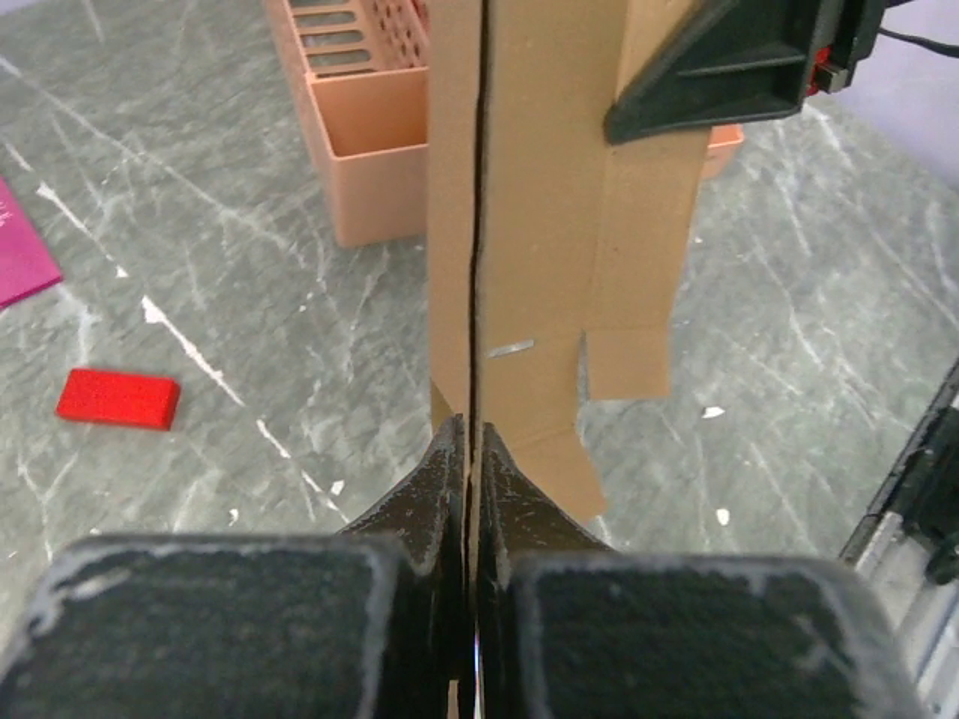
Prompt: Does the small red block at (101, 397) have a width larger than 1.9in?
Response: no

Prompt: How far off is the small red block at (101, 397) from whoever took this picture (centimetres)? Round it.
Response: About 33cm from the camera.

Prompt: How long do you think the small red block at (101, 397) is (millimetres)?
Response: Around 60mm, longest side.

